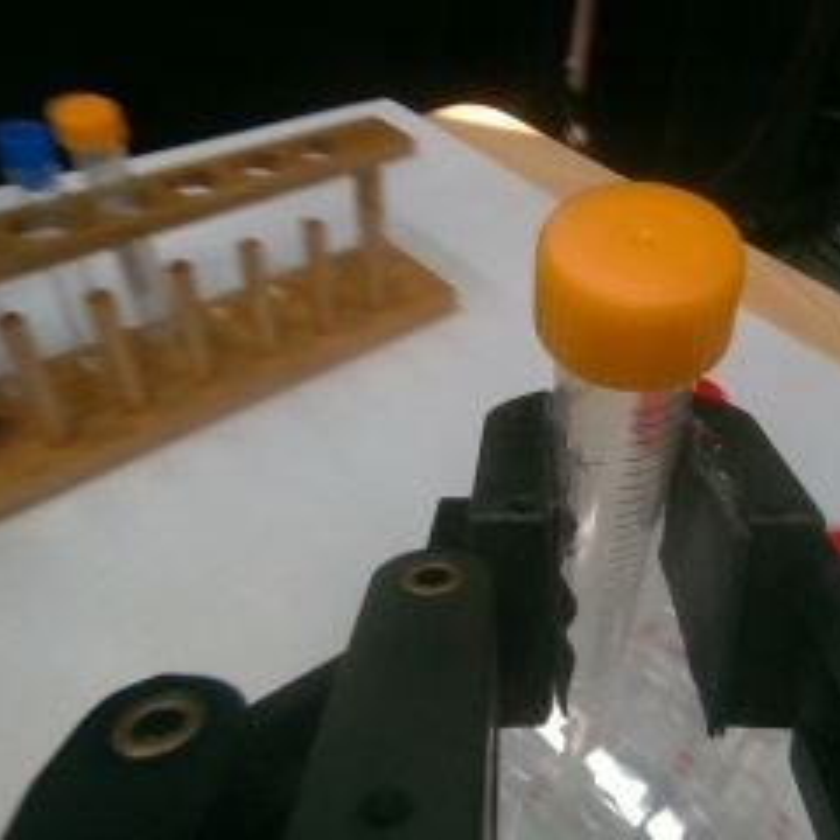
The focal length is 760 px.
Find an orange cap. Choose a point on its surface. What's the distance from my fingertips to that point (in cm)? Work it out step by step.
Where the fingertips would meet: pixel (597, 478), depth ~ 11.2 cm
Orange cap: pixel (638, 271), depth ~ 6.0 cm
Forward = object depth - fingertip depth = 6.0 - 11.2 = -5.2 cm
Right of the fingertips ~ -0.1 cm
Down from the fingertips ~ -2.0 cm
Total distance = sqrt(forward**2 + right**2 + down**2) = sqrt((-5.2)**2 + (-0.1)**2 + (-2.0)**2) = 5.6 cm
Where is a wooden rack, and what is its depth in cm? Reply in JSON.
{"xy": [15, 435], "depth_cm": 30.0}
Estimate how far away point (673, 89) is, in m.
1.451
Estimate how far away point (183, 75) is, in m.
1.145
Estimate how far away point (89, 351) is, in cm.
33.9
